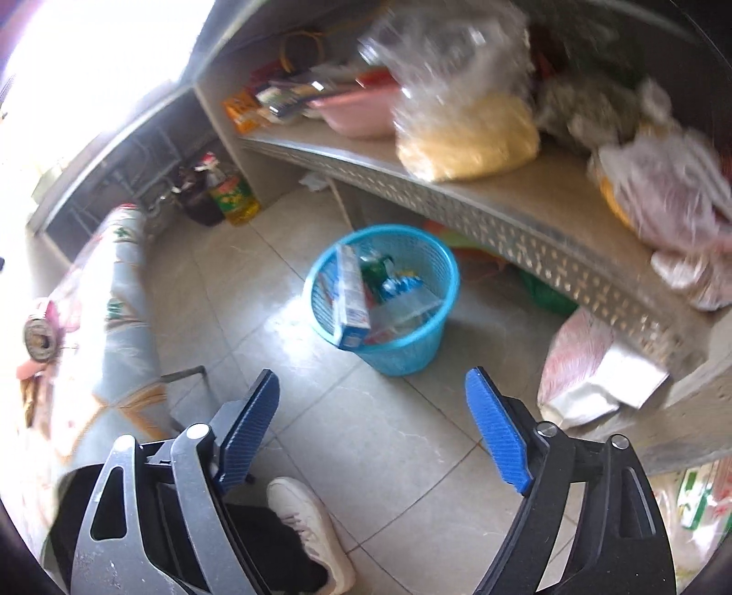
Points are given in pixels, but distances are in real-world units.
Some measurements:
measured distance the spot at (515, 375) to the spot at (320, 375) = 42 cm
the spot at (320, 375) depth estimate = 61 cm
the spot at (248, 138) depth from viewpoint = 75 cm
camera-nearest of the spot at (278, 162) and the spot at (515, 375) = the spot at (515, 375)
